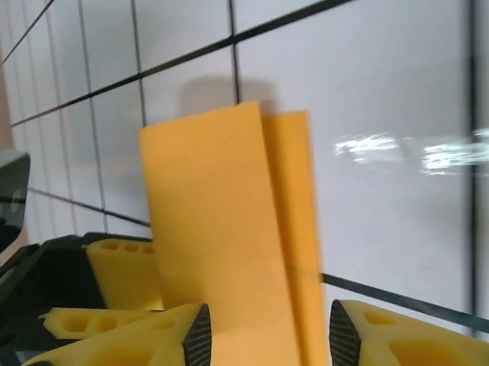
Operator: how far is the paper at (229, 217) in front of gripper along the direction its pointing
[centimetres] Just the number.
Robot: 7.4
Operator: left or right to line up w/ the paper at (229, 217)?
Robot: left
